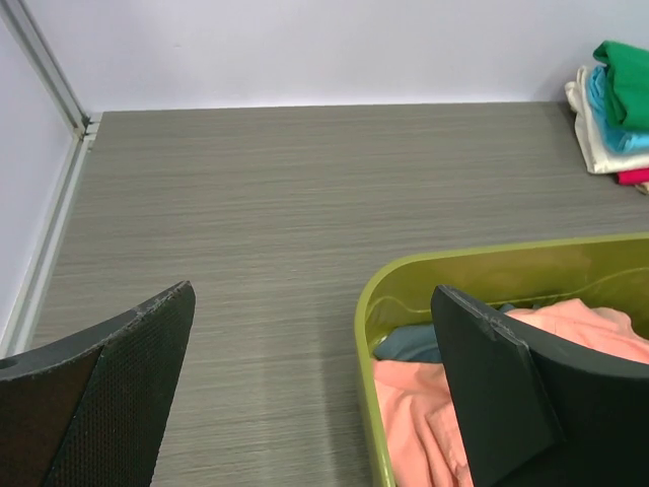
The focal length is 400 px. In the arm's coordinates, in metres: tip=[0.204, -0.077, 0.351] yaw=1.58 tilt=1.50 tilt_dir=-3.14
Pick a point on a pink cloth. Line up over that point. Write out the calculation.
Pink cloth: at (418, 411)
Spot straight below the gripper: (305, 446)
Gap right in the image ≈ 0.107 m
Gap up in the image ≈ 0.018 m
Image right, in the arm's axes = (cos(yaw), sin(yaw)) = (cos(1.58), sin(1.58)) = (-0.009, 1.000)
Image up, in the arm's axes = (-sin(yaw), cos(yaw)) = (-1.000, -0.009)
Move = gap right × image right + gap up × image up = 0.107 × (-0.009, 1.000) + 0.018 × (-1.000, -0.009) = (-0.019, 0.107) m
Goal = tip + move = (0.204, -0.077) + (-0.019, 0.107) = (0.185, 0.030) m
Length of the move = √((-0.019)² + 0.107²) = 0.109 m
Lined up before the move (within 0.02 m)? 0.109 ≥ 0.02, so no
